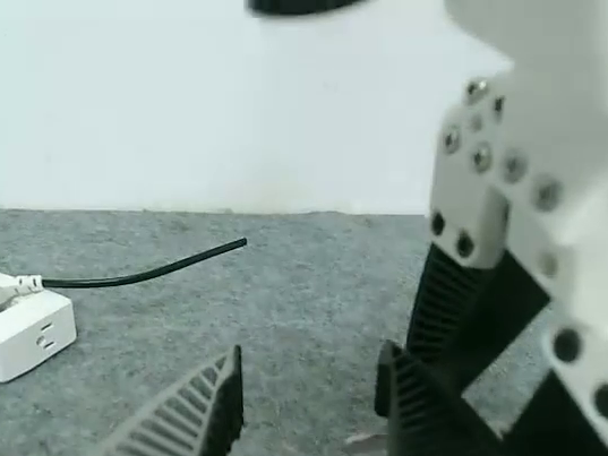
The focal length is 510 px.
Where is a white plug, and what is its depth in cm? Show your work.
Pixel: (19, 338)
Endpoints: (5, 310), (40, 363)
Size in the image = sqrt((40 - 5)^2 + (363 - 310)^2) = 64 px
Real size: about 3.4 cm
Depth = focal length * real size / size in the image = 510 * 3.4 / 64 = 27.1 cm
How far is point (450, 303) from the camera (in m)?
0.140
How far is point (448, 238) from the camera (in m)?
0.128
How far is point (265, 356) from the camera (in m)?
0.333
